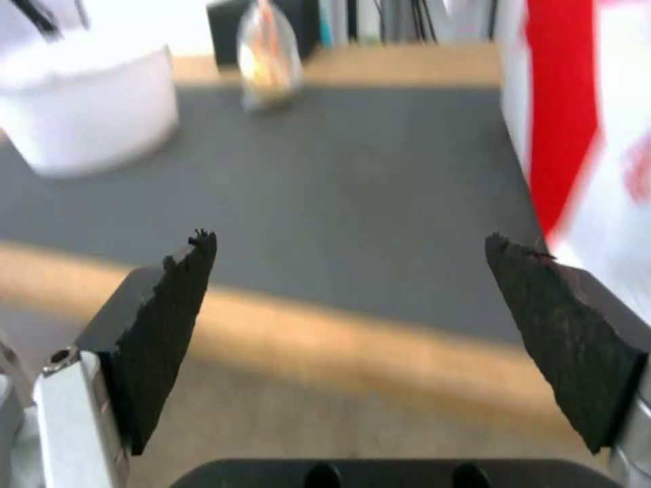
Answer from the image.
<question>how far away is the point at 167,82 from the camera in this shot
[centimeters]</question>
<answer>44 cm</answer>
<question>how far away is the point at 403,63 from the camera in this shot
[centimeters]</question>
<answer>63 cm</answer>
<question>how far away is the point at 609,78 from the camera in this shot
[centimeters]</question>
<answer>15 cm</answer>
